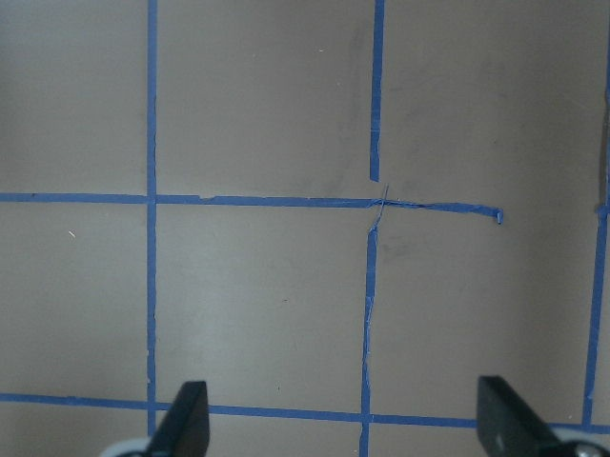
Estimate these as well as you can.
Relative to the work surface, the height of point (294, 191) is 0 mm.
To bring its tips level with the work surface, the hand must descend 323 mm.
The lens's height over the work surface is 478 mm.
